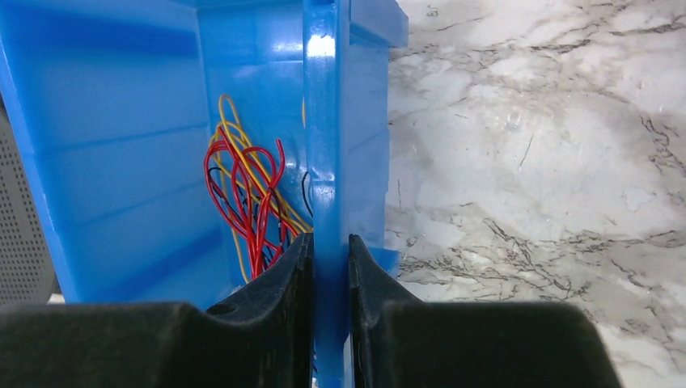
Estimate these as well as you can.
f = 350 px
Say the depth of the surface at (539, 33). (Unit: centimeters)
20.2 cm.
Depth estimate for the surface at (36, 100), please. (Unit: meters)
0.146 m.
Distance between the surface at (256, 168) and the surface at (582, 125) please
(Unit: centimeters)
20.4 cm.
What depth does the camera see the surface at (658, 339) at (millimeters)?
222 mm.
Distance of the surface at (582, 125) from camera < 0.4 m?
Yes.
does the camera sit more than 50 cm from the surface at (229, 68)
No.
